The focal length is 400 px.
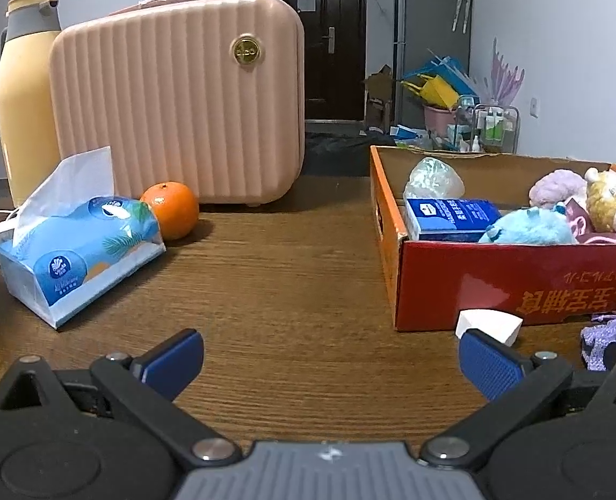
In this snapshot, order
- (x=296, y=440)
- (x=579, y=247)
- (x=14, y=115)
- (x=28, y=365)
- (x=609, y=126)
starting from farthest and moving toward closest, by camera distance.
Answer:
1. (x=609, y=126)
2. (x=14, y=115)
3. (x=579, y=247)
4. (x=296, y=440)
5. (x=28, y=365)

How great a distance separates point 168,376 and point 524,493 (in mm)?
100

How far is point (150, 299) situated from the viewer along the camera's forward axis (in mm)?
307

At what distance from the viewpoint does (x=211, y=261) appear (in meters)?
0.359

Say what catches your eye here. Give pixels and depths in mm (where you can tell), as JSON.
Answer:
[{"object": "sponge", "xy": [487, 322]}, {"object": "pink suitcase", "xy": [178, 102], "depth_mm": 390}, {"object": "yellow flask", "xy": [26, 91], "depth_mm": 404}, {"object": "tissue pack", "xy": [78, 252], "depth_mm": 274}]

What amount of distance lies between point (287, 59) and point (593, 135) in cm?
126.4

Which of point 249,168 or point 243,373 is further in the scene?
point 249,168

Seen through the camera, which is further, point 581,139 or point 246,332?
point 581,139

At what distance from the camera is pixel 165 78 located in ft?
1.238

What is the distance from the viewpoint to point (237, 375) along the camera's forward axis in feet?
0.775

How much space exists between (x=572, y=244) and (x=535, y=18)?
1.850 metres

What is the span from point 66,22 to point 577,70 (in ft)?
10.459

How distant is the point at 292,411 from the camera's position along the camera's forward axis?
21.2 centimetres

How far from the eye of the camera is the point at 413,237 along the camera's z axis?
0.965 feet

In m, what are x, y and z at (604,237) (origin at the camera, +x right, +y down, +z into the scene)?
(0.231, -0.008, 0.252)

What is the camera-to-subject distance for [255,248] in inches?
14.93

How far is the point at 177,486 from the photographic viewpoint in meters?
0.051

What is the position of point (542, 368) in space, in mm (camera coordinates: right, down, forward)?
(57, 30, 84)
